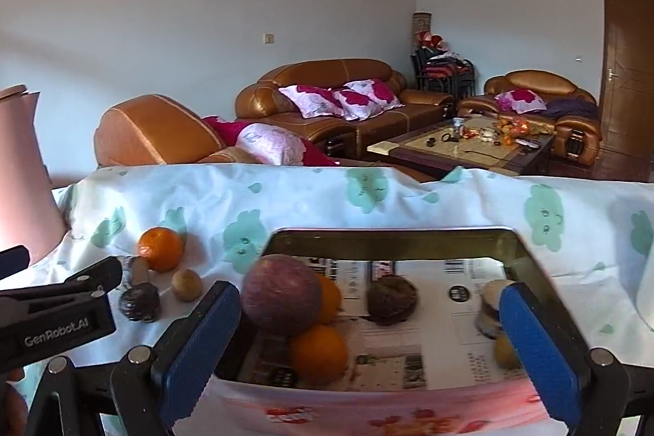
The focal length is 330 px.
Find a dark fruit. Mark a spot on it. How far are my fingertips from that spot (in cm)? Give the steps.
Where the fingertips would meet: at (371, 282), depth ≈ 12.9 cm
Dark fruit: at (392, 298), depth ≈ 22.2 cm
Forward = object depth - fingertip depth = 22.2 - 12.9 = 9.3 cm
Right of the fingertips ≈ 1.5 cm
Down from the fingertips ≈ 3.8 cm
Straight-line distance = sqrt(forward^2 + right^2 + down^2) = sqrt(9.3^2 + 1.5^2 + 3.8^2) = 10.2 cm
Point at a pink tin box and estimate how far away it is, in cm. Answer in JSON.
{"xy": [392, 411], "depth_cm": 12.8}
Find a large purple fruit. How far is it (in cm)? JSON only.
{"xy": [281, 301], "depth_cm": 16.5}
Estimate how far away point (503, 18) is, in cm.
366.6
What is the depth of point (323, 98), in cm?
243.9
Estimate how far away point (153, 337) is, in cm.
19.6
